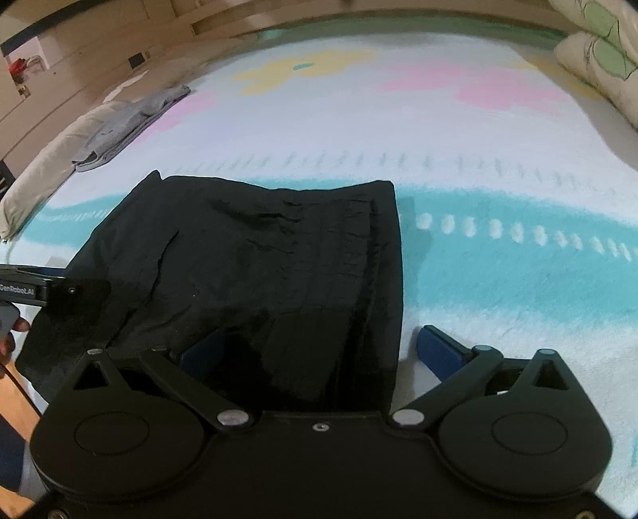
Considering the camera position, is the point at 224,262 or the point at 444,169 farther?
the point at 444,169

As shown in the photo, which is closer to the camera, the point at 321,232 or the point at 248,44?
the point at 321,232

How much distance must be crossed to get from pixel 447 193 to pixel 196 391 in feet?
0.701

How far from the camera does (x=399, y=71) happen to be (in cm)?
41.7

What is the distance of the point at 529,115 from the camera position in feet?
0.902

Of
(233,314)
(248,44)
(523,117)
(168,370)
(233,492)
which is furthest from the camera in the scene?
(248,44)

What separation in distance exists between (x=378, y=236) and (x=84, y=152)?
2.463 ft

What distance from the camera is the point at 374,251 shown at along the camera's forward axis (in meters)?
0.162

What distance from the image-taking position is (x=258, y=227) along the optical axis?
19.3cm

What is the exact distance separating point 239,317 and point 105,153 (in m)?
0.597

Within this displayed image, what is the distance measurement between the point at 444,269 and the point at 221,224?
155mm

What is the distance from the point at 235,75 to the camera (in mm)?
621

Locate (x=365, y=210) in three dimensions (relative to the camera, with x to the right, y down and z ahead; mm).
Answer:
(23, -33, 178)

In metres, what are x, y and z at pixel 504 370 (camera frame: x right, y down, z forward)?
(0.056, 0.034, 0.078)

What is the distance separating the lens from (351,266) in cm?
15.8

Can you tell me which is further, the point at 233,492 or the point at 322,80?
the point at 322,80

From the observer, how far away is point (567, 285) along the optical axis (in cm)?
14.4

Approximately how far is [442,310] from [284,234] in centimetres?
10.5

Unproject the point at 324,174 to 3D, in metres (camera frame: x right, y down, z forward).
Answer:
(-0.002, -0.081, 0.261)

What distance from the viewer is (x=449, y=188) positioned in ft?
0.713

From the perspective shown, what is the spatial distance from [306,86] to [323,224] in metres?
0.379

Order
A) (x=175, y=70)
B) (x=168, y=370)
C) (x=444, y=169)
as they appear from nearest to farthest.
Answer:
(x=168, y=370) < (x=444, y=169) < (x=175, y=70)

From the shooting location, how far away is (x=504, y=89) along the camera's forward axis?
330mm
